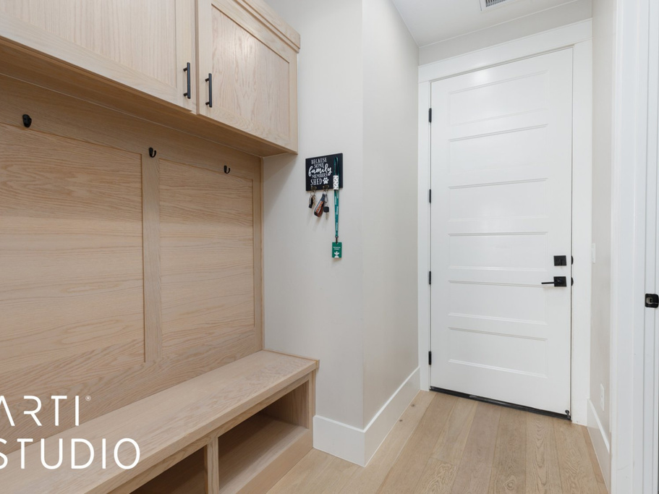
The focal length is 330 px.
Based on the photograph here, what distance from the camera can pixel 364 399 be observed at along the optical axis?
174 centimetres

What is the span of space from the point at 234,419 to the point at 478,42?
281 centimetres

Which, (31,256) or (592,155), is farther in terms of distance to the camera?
(592,155)

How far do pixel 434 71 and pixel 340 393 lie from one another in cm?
238

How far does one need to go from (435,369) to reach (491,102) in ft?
6.64

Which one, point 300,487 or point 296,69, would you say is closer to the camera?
point 300,487

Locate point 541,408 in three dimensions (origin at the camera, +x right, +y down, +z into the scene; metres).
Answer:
(1.43, 1.09, 2.19)

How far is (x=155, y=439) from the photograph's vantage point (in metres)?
1.15

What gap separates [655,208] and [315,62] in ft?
5.64

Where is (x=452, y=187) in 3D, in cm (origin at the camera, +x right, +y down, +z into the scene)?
(93, -45, 246)

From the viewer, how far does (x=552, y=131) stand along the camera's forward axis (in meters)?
2.14

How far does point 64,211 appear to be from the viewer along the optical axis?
1219mm

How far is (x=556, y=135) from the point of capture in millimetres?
2133

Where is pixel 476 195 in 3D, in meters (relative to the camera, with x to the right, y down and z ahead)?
(1.07, -0.37, 2.38)

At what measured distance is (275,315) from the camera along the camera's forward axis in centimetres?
202

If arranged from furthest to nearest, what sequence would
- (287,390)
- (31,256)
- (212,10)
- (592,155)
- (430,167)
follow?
(430,167)
(592,155)
(287,390)
(212,10)
(31,256)

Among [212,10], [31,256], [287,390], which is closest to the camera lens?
[31,256]

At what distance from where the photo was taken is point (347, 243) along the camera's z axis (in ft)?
5.78

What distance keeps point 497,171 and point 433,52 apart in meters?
1.07

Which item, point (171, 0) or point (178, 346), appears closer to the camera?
point (171, 0)

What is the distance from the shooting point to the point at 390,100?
2.07 metres

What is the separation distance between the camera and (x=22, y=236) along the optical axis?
112 cm

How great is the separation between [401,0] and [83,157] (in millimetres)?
2035
